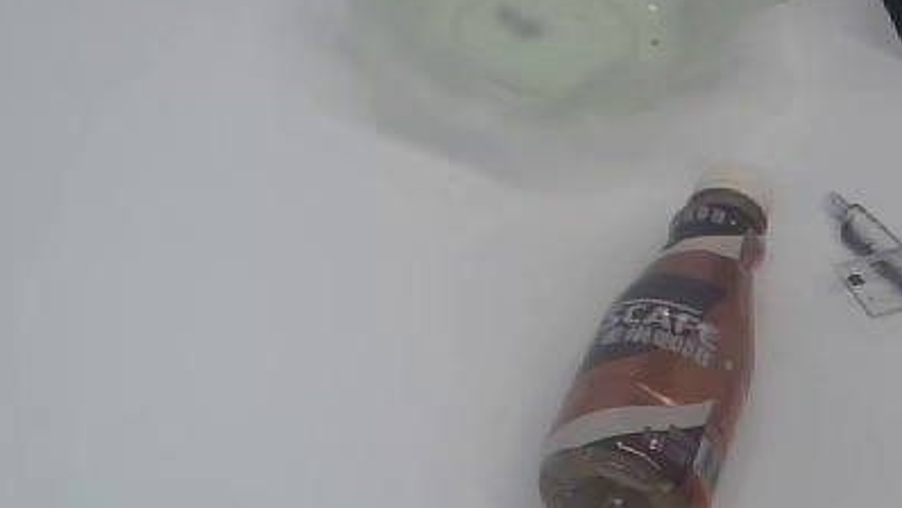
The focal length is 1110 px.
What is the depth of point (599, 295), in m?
0.462
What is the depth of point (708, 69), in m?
0.552
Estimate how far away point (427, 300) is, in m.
0.459
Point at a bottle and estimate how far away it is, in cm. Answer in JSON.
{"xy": [637, 443], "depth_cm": 35.1}
